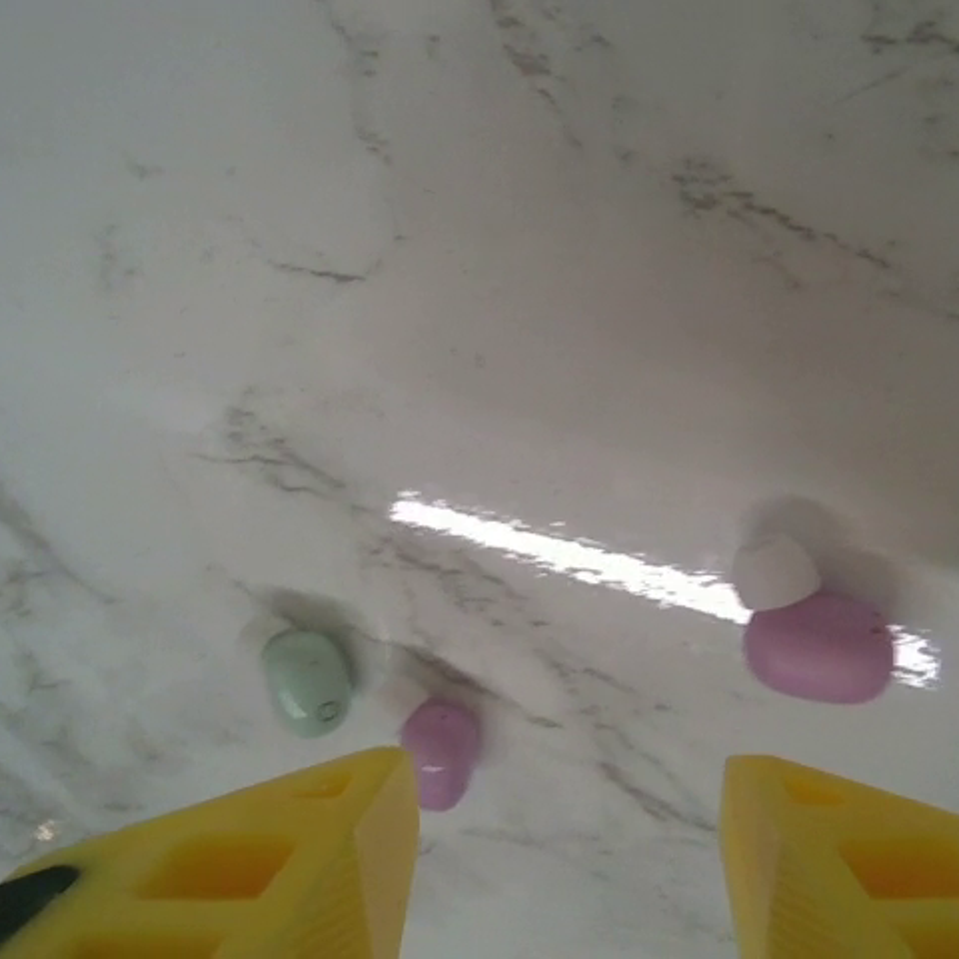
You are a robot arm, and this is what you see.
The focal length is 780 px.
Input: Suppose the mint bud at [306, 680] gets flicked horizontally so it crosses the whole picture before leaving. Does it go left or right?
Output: Right.
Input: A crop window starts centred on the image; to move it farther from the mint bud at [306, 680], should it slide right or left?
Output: Right.
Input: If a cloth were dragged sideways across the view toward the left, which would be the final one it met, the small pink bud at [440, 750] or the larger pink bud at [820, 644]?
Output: The small pink bud.
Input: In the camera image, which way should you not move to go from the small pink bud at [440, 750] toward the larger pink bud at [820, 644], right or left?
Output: Left.
